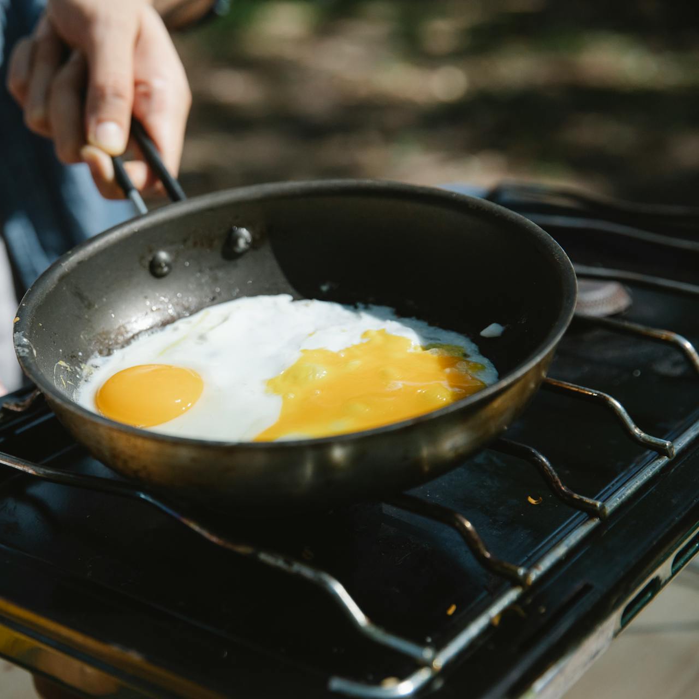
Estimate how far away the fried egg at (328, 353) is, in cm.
72.5
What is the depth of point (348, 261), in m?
0.747
